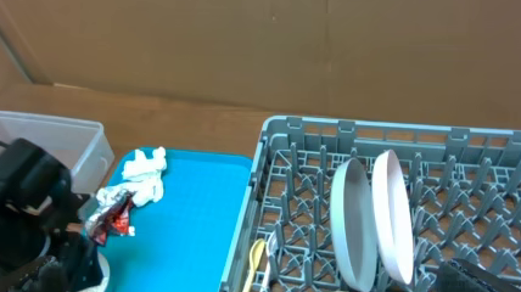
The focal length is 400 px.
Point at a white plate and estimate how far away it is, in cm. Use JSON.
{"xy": [352, 264], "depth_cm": 50.6}
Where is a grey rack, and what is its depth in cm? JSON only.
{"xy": [503, 215], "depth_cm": 64.0}
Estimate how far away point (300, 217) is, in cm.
69.6
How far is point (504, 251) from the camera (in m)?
0.578
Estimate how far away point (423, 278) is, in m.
0.574
